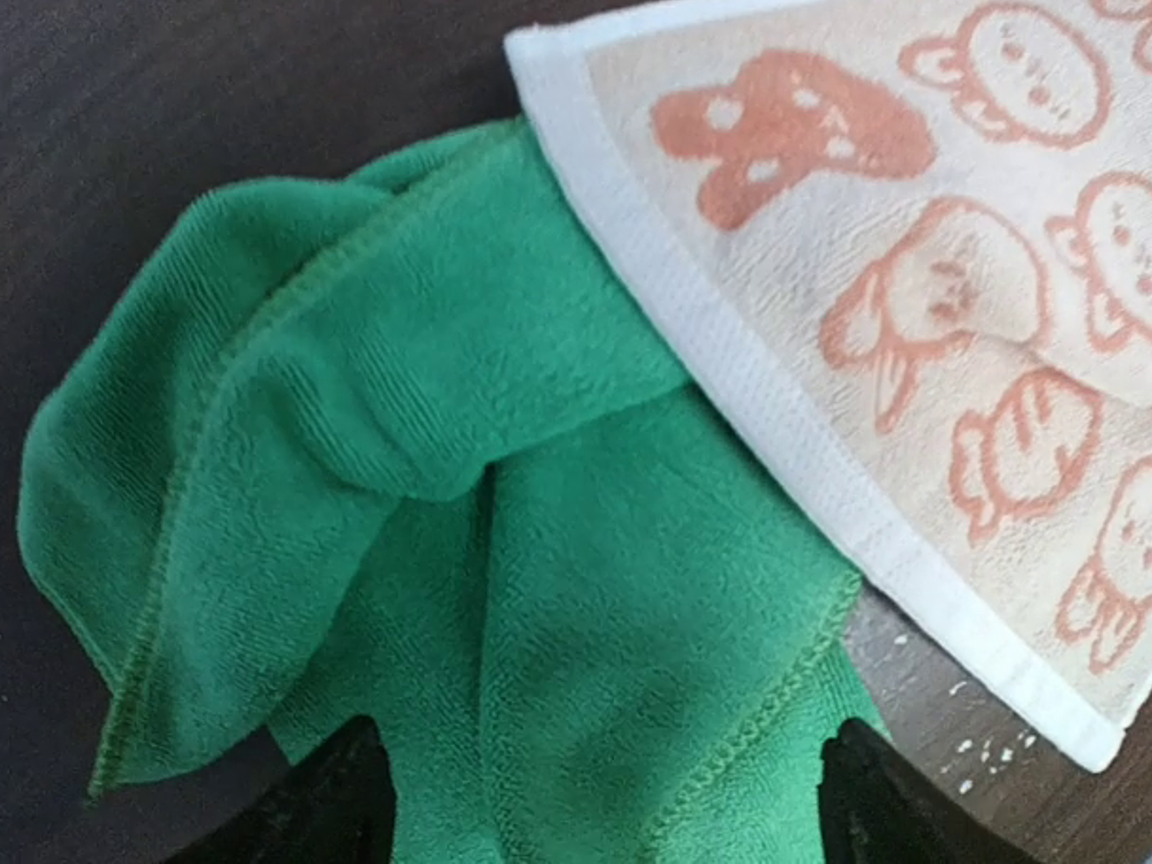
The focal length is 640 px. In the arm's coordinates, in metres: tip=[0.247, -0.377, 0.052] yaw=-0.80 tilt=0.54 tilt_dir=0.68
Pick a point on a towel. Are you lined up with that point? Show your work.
Towel: pixel (889, 192)
Spot straight below the gripper: (599, 710)
Offset right in the picture ≈ 0.066 m
Offset up in the picture ≈ 0.111 m
Picture right, in the arm's axes = (cos(yaw), sin(yaw)) = (cos(-0.80), sin(-0.80)) = (0.697, -0.717)
Picture up, in the arm's axes = (-sin(yaw), cos(yaw)) = (0.717, 0.697)
Move = offset right * picture right + offset up * picture up = 0.066 * (0.697, -0.717) + 0.111 * (0.717, 0.697) = (0.126, 0.030) m
Target = tip + move = (0.247, -0.377) + (0.126, 0.030) = (0.373, -0.347) m
Length of the move = sqrt(0.126^2 + 0.030^2) = 0.130 m
Lined up (within 0.02 m)? 0.130 >= 0.02, so no
